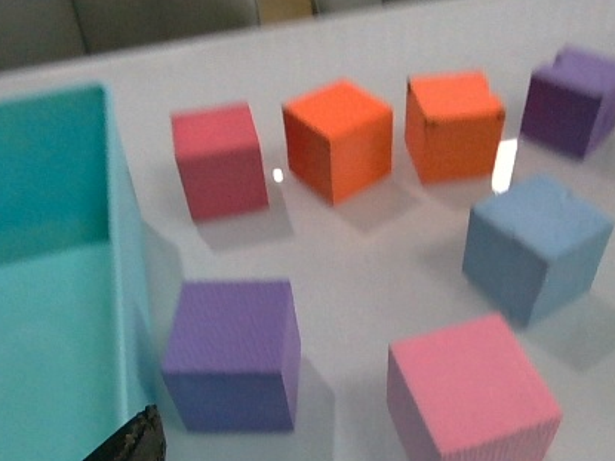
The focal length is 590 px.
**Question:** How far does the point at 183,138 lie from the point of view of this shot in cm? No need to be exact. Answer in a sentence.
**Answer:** The z-distance from the camera to the point at 183,138 is 43 cm.

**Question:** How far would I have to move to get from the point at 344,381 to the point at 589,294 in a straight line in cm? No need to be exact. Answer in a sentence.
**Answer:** The point at 589,294 lies at a distance from the point at 344,381 of about 17 cm.

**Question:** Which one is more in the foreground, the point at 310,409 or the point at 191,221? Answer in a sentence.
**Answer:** In the comparison between the point at 310,409 and the point at 191,221, the closer to the camera is the point at 310,409.

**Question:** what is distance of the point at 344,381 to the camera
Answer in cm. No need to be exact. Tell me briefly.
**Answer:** The scene depth at the point at 344,381 is 34 cm.

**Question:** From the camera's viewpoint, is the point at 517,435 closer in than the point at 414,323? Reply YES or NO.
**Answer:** YES

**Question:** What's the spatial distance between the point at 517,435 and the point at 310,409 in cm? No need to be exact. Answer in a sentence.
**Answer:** A straight line from the point at 517,435 to the point at 310,409 would be 12 cm long.

